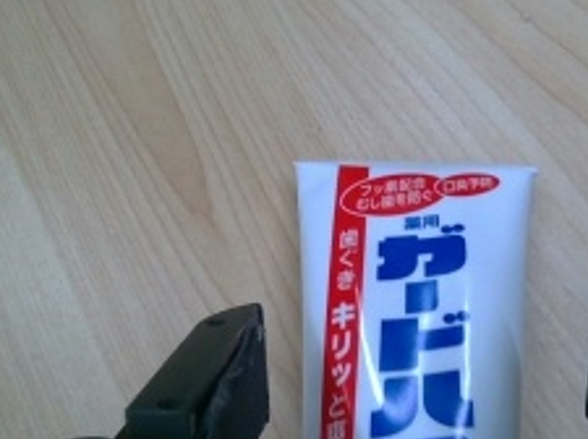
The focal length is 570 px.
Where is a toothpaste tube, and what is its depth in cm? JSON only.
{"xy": [414, 228], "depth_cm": 12.7}
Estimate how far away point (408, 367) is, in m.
0.11
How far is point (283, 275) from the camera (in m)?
0.15
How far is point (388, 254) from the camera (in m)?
0.12
